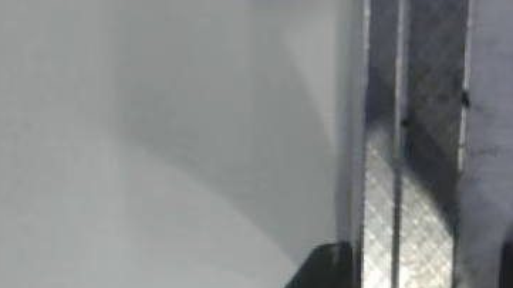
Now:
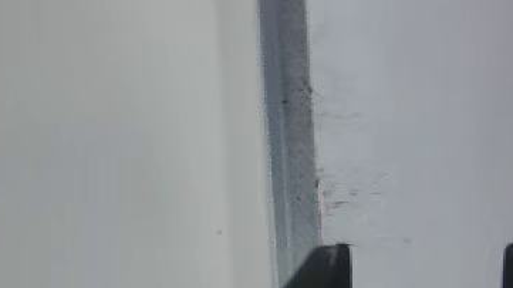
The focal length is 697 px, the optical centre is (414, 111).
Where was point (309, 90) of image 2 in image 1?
[459, 92]
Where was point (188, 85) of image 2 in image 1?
[178, 57]
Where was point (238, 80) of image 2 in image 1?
[297, 53]
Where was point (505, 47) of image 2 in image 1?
out of view
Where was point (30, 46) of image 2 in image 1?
out of view
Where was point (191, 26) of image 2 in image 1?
out of view
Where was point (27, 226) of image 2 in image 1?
out of view
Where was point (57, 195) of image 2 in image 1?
out of view
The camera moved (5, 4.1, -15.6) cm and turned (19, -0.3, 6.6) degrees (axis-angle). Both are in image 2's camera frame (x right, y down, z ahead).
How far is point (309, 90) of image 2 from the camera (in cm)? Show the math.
Same point in image 1: (459, 92)
Lens distortion: small
Without the rotation = (459, 92) rotated by (-19, 0.3, -6.6) degrees = (476, 324)
Disparity in y = 324 - 90 = 234 px
Pixels from centre = 324 - 111 = 213 px
Depth = (focal length * move down - pixels from centre * move ahead) / disparity = (697 * 4.1 - 213 * (-15.6)) / 234 = (2857.7 - (-3322.8)) / 234 = 6180.5 / 234 = 26.4 cm
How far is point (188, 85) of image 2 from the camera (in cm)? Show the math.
Same point in image 1: (178, 57)
Lens distortion: small
Without the rotation = (178, 57) rotated by (-19, 0.3, -6.6) degrees = (182, 320)
Disparity in y = 320 - 85 = 235 px
Pixels from centre = 320 - 111 = 209 px
Depth = (focal length * move down - pixels from centre * move ahead) / disparity = (697 * 4.1 - 209 * (-15.6)) / 235 = (2857.7 - (-3260.4)) / 235 = 6118.1 / 235 = 26.0 cm
